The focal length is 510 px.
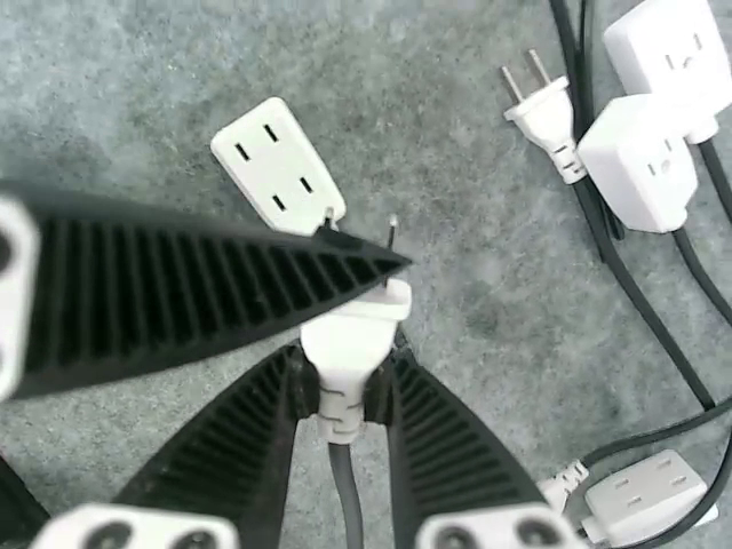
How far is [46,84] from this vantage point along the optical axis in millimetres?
190

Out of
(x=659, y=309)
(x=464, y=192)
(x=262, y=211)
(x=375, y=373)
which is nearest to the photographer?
(x=375, y=373)

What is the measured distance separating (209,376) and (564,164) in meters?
0.172

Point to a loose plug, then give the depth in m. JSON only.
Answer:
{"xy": [547, 109], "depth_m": 0.198}

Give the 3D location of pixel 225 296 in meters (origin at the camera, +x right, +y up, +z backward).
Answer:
(-0.027, -0.004, -0.091)

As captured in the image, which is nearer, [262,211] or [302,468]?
[262,211]

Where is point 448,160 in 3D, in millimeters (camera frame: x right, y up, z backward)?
(29, 47, -210)

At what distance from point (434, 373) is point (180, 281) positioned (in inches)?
6.39

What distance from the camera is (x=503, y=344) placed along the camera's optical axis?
23.2cm

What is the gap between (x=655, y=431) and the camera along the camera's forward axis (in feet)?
0.805

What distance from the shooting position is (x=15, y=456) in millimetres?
226

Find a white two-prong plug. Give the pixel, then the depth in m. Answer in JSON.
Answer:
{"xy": [342, 350], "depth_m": 0.122}

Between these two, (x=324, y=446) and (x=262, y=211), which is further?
(x=324, y=446)

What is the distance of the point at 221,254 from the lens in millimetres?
91

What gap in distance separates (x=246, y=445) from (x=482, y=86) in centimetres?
16.5

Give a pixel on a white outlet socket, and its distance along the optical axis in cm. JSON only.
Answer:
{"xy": [277, 167], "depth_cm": 18.5}

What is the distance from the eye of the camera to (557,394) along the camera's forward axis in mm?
240

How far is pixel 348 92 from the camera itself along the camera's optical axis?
20.0 centimetres

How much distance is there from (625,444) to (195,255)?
23.2cm

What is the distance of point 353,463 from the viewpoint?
0.240 meters
